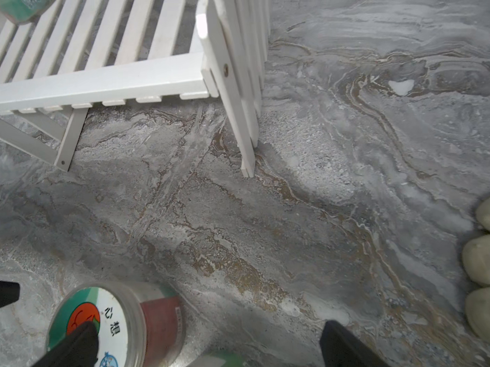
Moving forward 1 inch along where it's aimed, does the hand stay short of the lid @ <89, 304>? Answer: Yes
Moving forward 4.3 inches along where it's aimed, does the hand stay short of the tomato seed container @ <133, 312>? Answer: No
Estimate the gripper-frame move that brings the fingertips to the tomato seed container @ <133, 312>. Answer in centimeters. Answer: You'd move 6.0 centimeters left, 6.0 centimeters down and 6.0 centimeters forward.
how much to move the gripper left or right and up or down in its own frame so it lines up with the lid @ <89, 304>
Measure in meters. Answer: Aligning the claw with the lid @ <89, 304> in gripper coordinates takes 0.097 meters left and 0.061 meters down.
